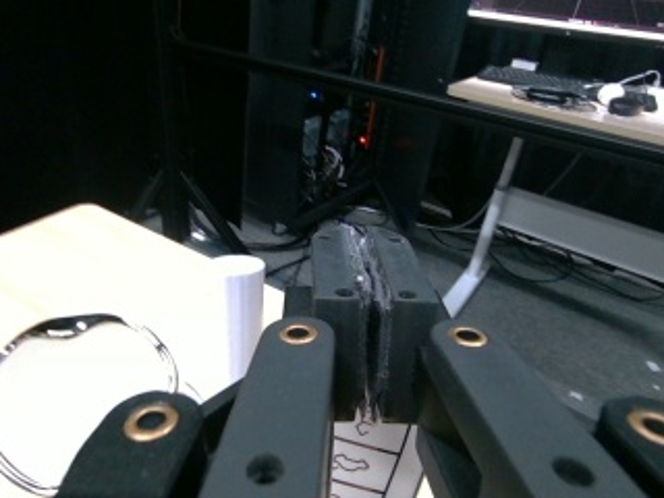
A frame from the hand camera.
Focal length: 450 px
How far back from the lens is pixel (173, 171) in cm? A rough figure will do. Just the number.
147
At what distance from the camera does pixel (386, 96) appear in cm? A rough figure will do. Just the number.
103
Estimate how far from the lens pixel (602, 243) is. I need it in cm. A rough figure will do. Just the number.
144
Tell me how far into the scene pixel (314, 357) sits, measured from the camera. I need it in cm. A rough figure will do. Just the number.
7
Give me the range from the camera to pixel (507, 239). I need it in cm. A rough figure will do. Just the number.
199
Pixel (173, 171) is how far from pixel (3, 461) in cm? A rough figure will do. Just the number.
131
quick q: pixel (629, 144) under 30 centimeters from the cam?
no
